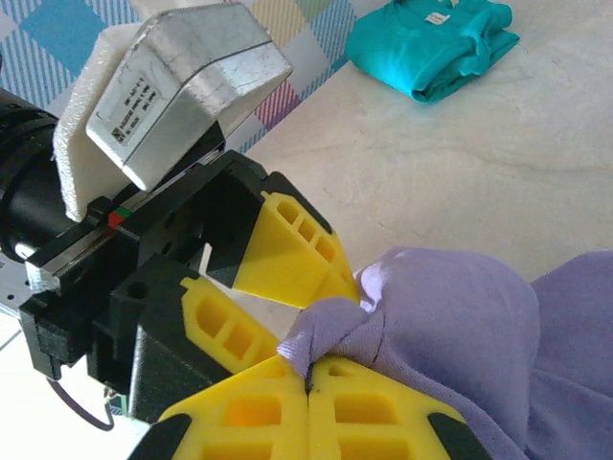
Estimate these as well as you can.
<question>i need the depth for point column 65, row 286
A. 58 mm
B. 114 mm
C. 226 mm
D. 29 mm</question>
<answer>B.</answer>
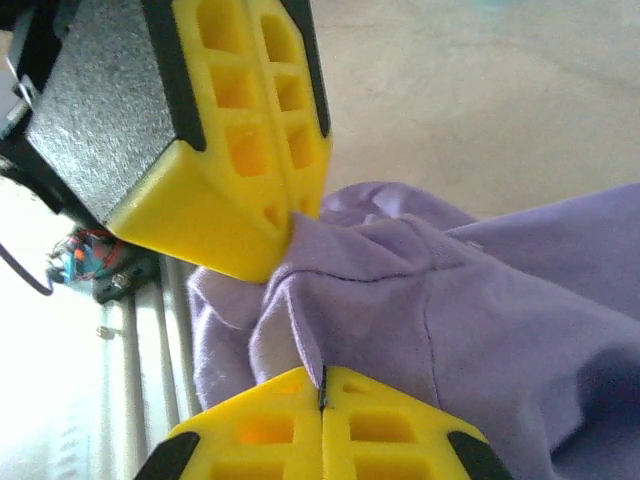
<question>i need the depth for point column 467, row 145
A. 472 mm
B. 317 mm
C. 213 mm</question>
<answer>B.</answer>
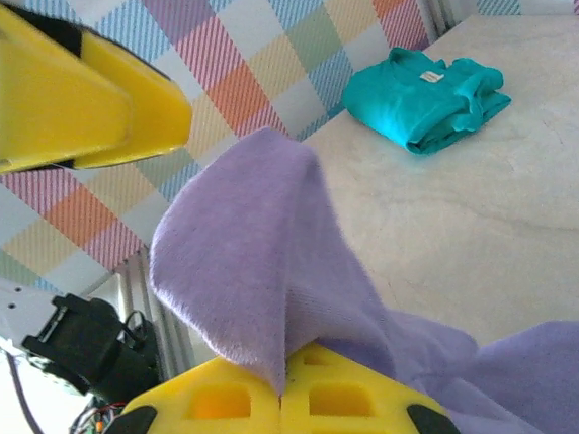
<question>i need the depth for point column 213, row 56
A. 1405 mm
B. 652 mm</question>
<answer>B.</answer>
